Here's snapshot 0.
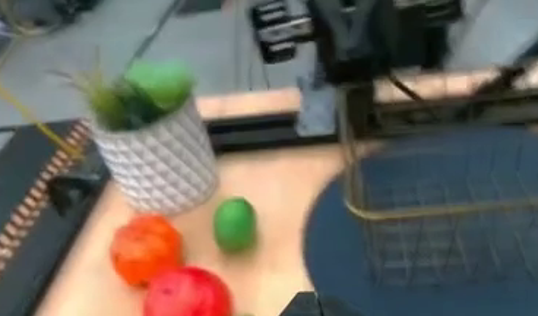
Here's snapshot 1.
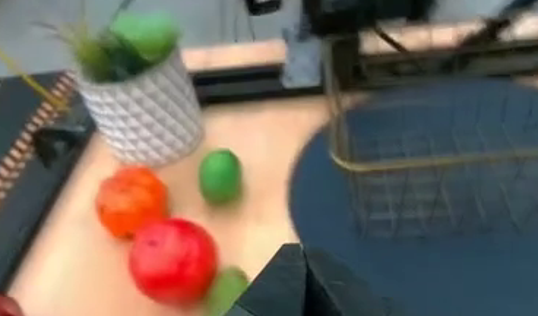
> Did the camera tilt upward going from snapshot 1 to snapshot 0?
yes
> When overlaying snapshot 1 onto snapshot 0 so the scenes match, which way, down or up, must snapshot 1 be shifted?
down
